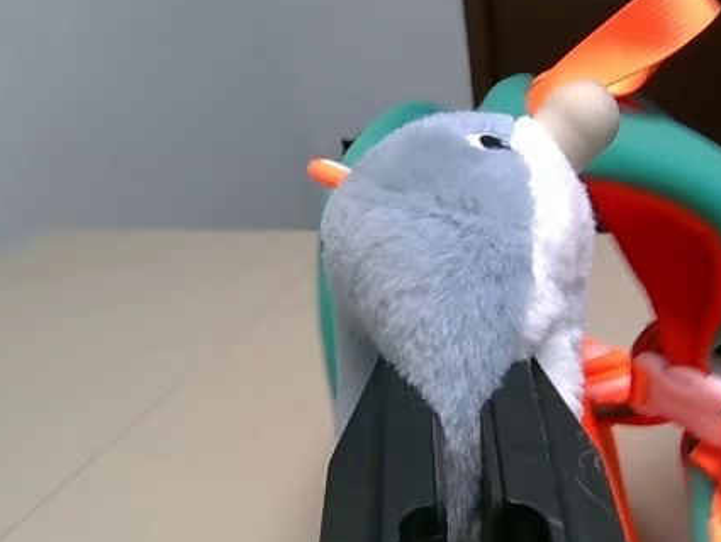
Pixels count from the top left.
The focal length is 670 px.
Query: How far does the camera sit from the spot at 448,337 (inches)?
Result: Its depth is about 4.2 inches.
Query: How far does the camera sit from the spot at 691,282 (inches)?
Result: Its depth is about 8.9 inches.
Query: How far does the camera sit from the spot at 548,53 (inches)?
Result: Its depth is about 85.1 inches.
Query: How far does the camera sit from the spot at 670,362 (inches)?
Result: Its depth is about 9.9 inches.
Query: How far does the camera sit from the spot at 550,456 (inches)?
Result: Its depth is about 3.5 inches.
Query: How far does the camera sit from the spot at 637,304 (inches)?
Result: Its depth is about 26.0 inches.
